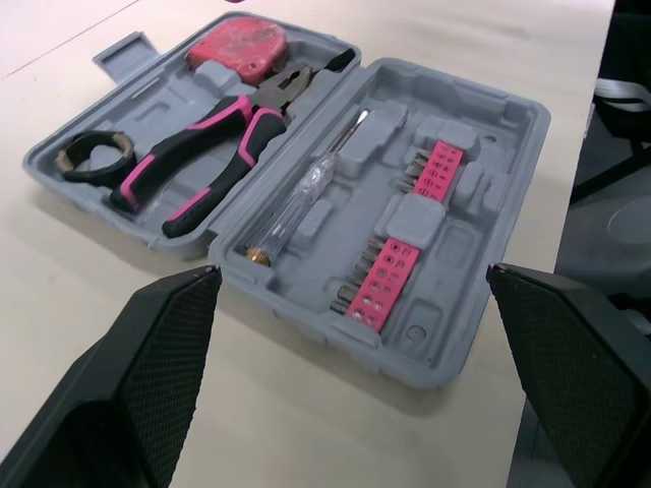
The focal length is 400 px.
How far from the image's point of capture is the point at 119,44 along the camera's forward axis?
0.823 feet

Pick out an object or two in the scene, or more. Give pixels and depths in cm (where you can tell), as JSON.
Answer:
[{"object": "red tape measure", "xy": [240, 47], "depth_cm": 27.7}, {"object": "clear screwdriver", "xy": [301, 199]}, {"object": "black tape roll", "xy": [95, 158], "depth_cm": 22.6}]

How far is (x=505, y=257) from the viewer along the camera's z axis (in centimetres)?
20.2

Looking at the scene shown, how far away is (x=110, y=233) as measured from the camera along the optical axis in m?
0.208

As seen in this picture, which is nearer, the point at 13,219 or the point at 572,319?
the point at 572,319

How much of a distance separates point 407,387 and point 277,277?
73mm

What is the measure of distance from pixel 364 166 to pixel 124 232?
0.419ft

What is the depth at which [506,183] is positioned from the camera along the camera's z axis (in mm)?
213

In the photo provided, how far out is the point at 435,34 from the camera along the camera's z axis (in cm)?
33.1

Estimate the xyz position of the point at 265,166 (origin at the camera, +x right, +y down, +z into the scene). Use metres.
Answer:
(-0.032, -0.043, 0.217)

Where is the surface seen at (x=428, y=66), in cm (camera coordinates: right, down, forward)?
(7.9, -13.7, 30.2)

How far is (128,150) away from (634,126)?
0.989 m

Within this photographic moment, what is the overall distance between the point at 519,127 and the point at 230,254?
19.7 cm

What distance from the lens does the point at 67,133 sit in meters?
0.226

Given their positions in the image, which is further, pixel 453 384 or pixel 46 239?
pixel 46 239

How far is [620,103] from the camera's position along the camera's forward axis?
792 millimetres

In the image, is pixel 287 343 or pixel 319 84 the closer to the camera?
pixel 287 343

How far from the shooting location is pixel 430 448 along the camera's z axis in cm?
15.0
